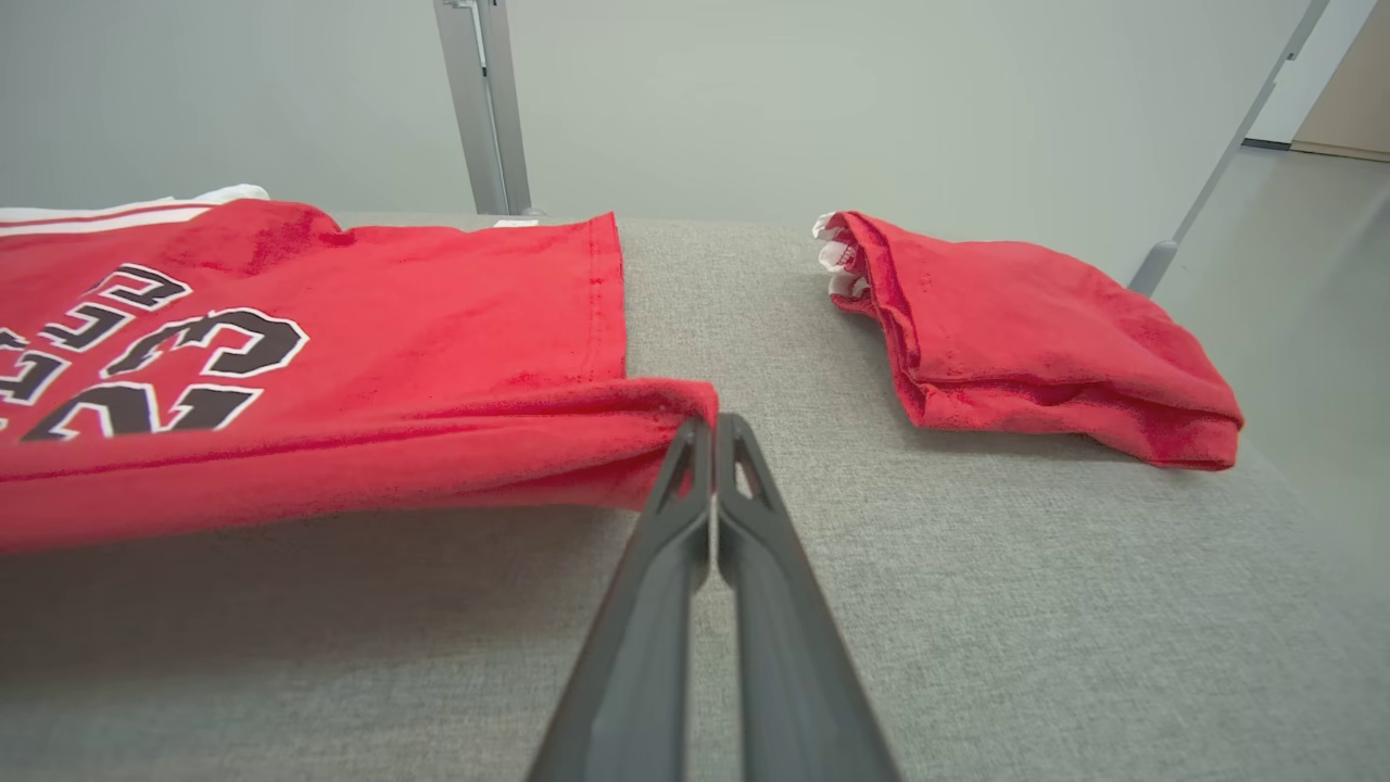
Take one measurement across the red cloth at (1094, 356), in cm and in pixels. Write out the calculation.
True size ≈ 15.7 cm
Edge pixels: (871, 316), (1222, 379)
Size in the image = √((1222 - 871)² + (379 - 316)²) = 357 px
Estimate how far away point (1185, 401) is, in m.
0.21
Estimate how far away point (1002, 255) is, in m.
0.27
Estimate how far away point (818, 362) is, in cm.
26.2
